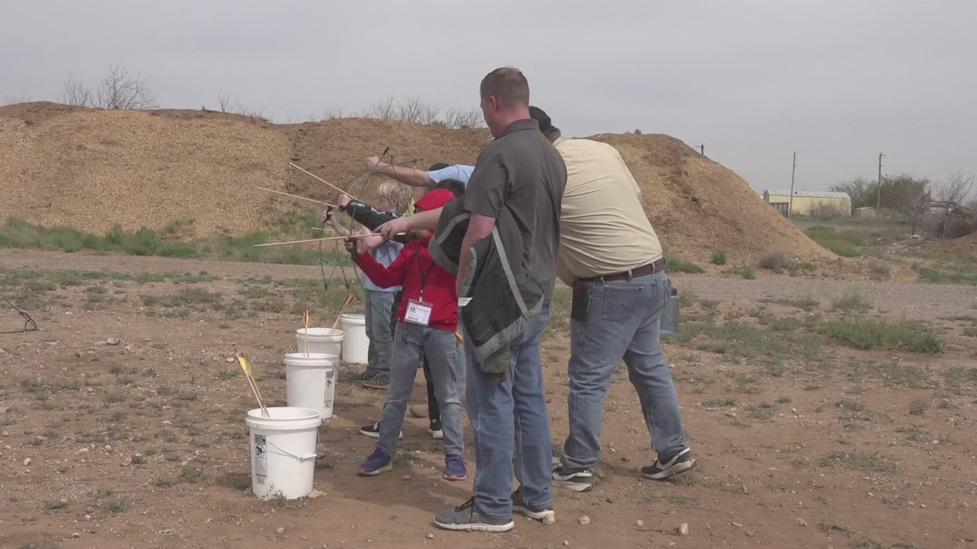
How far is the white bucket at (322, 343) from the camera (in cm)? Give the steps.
Edge pixels: (295, 338), (342, 343)
Actual size parallel to the image plane ≈ 32.3 cm
Size in the image = √((342 − 295)² + (343 − 338)²) = 47 px
Focal length ≈ 950 px
Depth = focal length × actual size ÷ size in the image = 950 × 32.3 ÷ 47 = 652.9 cm
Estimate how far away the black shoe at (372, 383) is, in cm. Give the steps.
Edge pixels: (359, 382), (389, 381)
Actual size parallel to the image plane ≈ 21.8 cm
Size in the image = √((389 − 359)² + (382 − 381)²) = 30 px
Depth = focal length × actual size ÷ size in the image = 950 × 21.8 ÷ 30 = 690.3 cm
